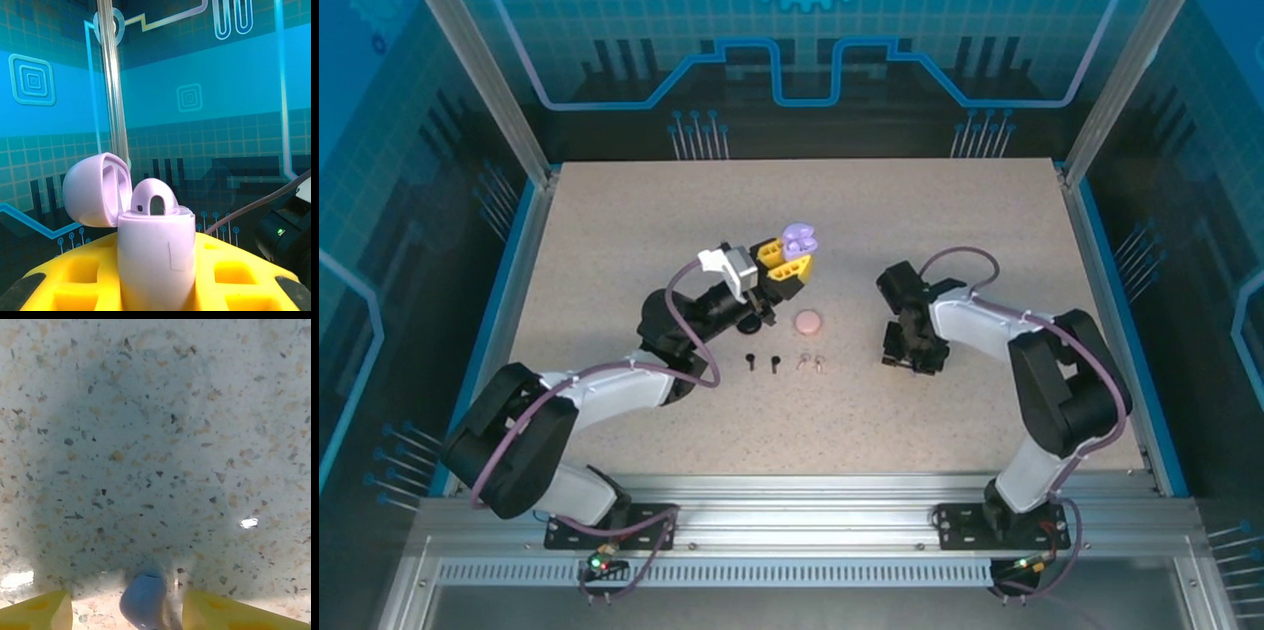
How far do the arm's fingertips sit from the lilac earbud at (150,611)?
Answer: 0.9 cm
